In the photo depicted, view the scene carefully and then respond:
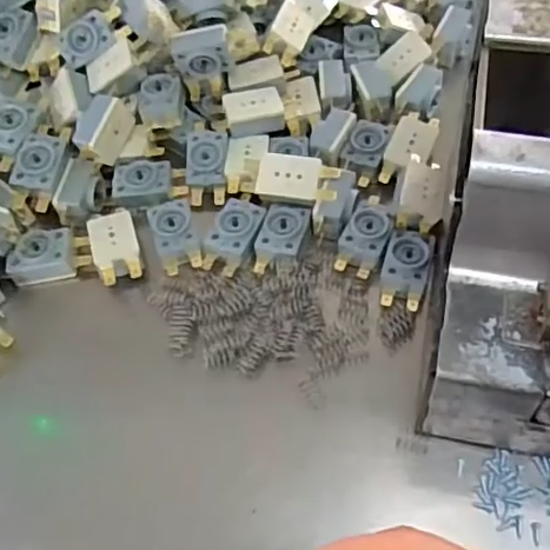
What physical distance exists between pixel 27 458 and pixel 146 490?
65mm

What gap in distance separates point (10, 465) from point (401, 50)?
1.185 feet

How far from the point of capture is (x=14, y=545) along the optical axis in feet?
1.102

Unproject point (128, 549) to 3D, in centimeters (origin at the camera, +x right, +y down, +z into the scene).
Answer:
(-6.9, 13.0, 33.1)

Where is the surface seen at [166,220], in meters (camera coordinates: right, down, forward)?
(-0.066, -0.034, 0.412)

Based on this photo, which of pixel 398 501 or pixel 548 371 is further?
pixel 398 501

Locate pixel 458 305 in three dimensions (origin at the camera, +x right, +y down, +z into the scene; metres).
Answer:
(0.082, 0.014, 0.293)

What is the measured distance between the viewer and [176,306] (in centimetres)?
39.2

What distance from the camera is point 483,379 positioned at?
0.275 m

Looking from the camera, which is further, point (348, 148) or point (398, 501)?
point (348, 148)

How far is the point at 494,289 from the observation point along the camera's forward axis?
0.296 metres

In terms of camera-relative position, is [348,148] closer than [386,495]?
No

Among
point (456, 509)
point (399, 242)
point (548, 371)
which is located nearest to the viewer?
point (548, 371)

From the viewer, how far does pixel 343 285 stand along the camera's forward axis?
394 millimetres

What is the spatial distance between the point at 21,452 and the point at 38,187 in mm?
159

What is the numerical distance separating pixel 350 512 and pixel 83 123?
0.927 ft

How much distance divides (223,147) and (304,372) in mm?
160

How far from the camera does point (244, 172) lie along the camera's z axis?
42.3cm

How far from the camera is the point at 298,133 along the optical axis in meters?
0.445

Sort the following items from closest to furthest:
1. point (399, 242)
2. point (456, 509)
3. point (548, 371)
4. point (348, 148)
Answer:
point (548, 371) → point (456, 509) → point (399, 242) → point (348, 148)

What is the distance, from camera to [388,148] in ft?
1.389

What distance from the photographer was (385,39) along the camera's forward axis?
18.85 inches

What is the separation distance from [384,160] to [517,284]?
0.508 feet
